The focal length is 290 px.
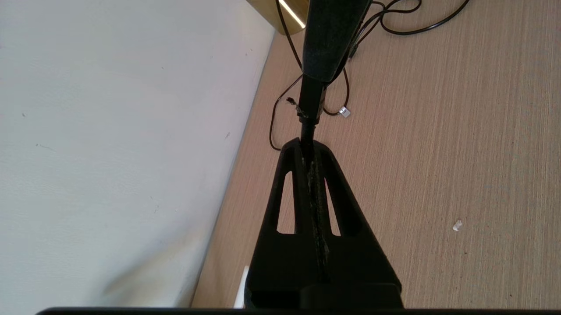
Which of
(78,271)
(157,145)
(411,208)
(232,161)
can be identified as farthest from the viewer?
(232,161)

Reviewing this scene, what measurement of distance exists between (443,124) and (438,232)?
12.3cm

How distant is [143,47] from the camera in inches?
16.63

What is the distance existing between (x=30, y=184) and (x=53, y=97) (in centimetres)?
10.8

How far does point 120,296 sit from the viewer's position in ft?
1.34

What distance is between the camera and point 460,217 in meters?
0.28

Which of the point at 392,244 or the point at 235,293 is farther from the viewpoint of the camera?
the point at 235,293

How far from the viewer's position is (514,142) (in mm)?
275

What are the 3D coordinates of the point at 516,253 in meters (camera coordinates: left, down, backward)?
(-0.208, 0.079, -0.248)

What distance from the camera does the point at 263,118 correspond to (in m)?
0.53

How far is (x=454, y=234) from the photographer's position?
282 millimetres

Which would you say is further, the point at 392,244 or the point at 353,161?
the point at 353,161

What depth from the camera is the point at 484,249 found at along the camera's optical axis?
0.26m

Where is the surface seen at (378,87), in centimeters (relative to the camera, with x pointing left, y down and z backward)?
(-13.8, -10.5, -39.7)

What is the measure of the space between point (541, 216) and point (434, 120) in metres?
0.14

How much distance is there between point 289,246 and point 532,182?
289 mm

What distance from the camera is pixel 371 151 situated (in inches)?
14.58

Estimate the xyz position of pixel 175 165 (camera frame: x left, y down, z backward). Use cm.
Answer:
(16.6, 0.4, -46.1)

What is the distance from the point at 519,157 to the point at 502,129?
0.109 feet

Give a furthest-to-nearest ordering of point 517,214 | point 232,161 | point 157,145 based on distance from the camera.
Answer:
point 232,161, point 157,145, point 517,214

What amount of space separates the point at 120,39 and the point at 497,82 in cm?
47.5

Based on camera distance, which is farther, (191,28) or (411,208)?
(191,28)

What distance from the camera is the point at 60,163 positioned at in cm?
35.7
